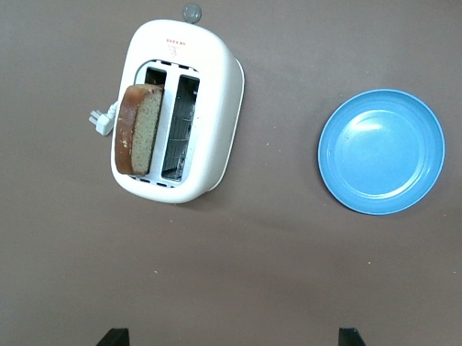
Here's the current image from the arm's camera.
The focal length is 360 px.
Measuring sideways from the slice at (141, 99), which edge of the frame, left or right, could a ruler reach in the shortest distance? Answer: left
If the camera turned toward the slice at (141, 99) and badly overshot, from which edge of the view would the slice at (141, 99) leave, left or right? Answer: right
